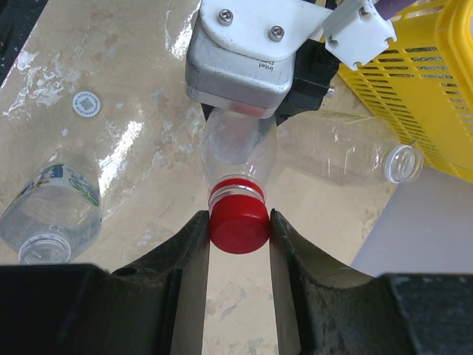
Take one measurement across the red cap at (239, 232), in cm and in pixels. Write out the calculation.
Actual span ~ 3.1 cm
Edge pixels: (239, 194), (239, 254)
Span in pixels = 254 - 194 = 60 px
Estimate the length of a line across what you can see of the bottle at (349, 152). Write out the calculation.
Actual span ~ 8.3 cm
Edge pixels: (347, 185), (353, 115)
Span in pixels = sqrt((353 - 347)**2 + (185 - 115)**2) = 70 px
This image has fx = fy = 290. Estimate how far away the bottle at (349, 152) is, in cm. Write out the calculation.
Depth = focal length * actual span / span in pixels = 290 * 8.3 / 70 = 34.4 cm
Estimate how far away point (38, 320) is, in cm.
3.1
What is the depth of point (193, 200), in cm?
44.8
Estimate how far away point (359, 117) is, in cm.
34.8
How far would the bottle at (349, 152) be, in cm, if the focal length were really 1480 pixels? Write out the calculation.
Depth = focal length * actual span / span in pixels = 1480 * 8.3 / 70 = 175.5 cm
